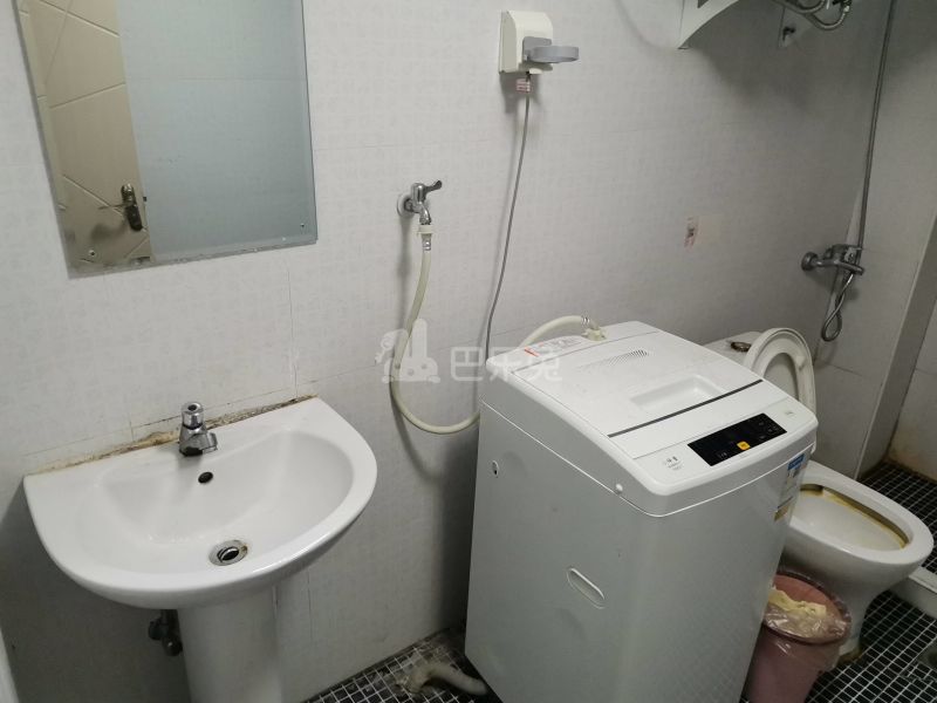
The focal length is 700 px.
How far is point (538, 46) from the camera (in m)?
1.307
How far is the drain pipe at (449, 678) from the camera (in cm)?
172.8
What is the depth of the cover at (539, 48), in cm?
135.5
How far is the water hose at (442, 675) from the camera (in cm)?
172.8
